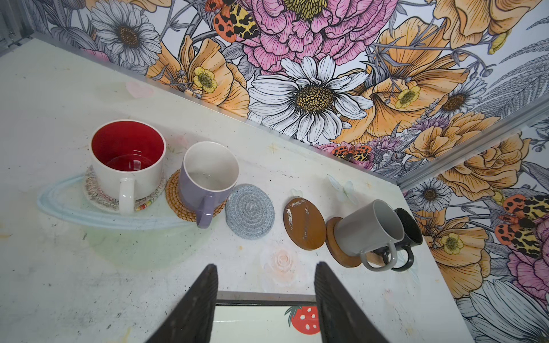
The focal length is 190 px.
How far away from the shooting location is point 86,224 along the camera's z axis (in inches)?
10.25

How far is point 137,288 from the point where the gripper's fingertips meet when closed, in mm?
249

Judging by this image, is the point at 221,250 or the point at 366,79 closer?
the point at 221,250

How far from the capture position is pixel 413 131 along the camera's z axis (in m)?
0.623

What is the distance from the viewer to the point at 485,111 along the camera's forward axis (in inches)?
22.41

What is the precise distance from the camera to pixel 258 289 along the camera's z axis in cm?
31.8

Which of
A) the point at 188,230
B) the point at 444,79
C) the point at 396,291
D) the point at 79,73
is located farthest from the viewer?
the point at 444,79

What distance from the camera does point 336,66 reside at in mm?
466

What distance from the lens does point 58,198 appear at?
26.0cm

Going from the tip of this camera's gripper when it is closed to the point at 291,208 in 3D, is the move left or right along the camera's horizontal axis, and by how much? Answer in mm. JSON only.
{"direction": "right", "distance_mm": 54}

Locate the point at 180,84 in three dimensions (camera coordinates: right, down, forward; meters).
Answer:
(-0.224, -0.195, 0.498)

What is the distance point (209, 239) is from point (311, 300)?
0.697 ft

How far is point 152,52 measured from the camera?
1.443ft

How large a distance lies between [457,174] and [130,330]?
0.957 metres

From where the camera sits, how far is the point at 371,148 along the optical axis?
26.86 inches

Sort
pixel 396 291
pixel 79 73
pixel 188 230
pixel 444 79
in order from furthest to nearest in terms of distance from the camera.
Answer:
pixel 444 79 → pixel 396 291 → pixel 79 73 → pixel 188 230

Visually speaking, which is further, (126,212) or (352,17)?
(352,17)

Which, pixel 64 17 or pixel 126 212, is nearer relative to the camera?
pixel 126 212

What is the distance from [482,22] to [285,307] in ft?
2.164

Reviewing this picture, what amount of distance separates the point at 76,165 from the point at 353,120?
63.6 centimetres

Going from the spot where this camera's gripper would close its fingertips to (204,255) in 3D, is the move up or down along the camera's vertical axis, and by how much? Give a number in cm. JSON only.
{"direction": "down", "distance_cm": 8.3}

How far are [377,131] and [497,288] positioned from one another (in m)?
0.515

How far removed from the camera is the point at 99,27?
0.403 m

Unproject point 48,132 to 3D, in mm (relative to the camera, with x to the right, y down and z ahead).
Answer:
(-338, -47, 297)

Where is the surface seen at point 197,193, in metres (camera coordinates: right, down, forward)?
(-0.100, 0.037, 0.276)

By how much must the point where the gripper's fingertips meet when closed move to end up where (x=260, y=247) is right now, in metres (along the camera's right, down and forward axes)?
(-0.012, 0.092, 0.266)

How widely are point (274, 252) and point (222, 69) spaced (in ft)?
1.330
